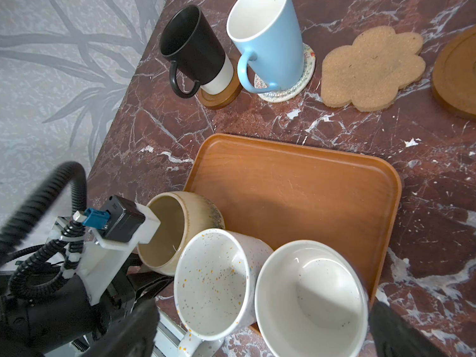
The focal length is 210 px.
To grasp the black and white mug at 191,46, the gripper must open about 3.5 in.
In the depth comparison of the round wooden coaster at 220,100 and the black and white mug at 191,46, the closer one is the black and white mug.
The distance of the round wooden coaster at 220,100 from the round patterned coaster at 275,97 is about 4.4 in.
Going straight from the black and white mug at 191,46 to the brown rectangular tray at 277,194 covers 9.5 in.
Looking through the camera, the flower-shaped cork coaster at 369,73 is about 10.9 in away.
